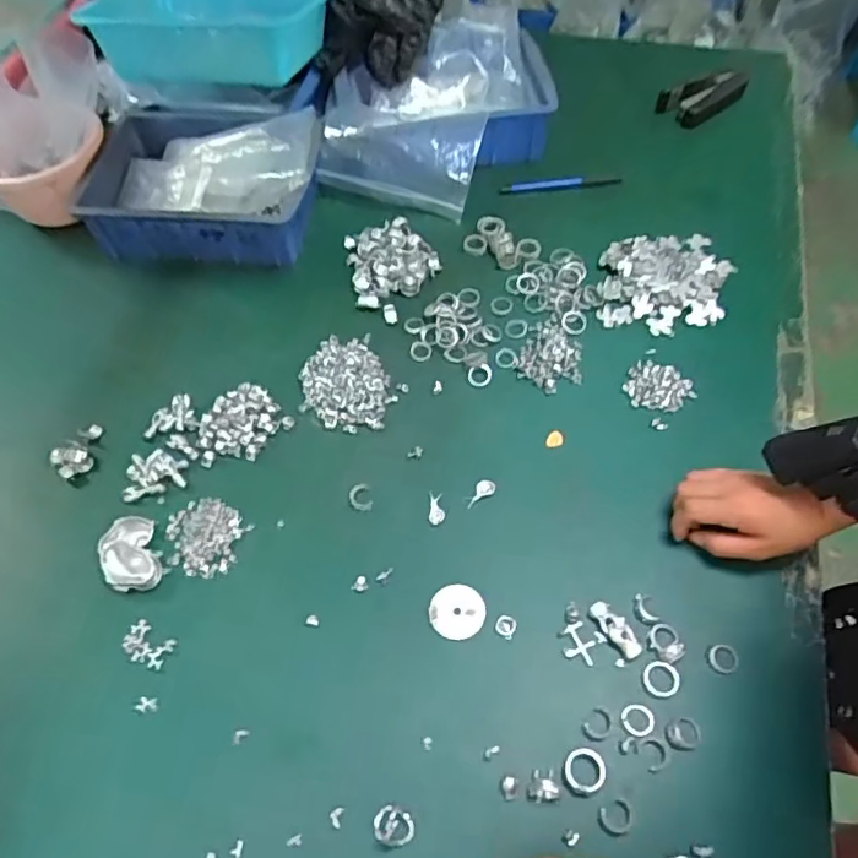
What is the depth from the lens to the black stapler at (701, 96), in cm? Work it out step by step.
Edge pixels: (654, 112), (748, 79)
Real size parallel to the image plane ≈ 12.8 cm
Apparent size = sqrt((748 - 654)^2 + (112 - 79)^2) = 100 px
Focal length ≈ 690 px
Depth = focal length * real size / apparent size = 690 * 12.8 / 100 = 88.3 cm
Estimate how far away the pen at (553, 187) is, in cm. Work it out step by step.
Edge pixels: (499, 190), (622, 179)
Real size parallel to the image plane ≈ 14.4 cm
Apparent size = sqrt((622 - 499)^2 + (190 - 179)^2) = 123 px
Depth = focal length * real size / apparent size = 690 * 14.4 / 123 = 80.8 cm
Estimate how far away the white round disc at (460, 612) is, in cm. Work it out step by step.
Edge pixels: (427, 612), (486, 612)
Real size parallel to the image plane ≈ 4.6 cm
Apparent size = 486 - 427 = 59 px
Depth = focal length * real size / apparent size = 690 * 4.6 / 59 = 53.8 cm
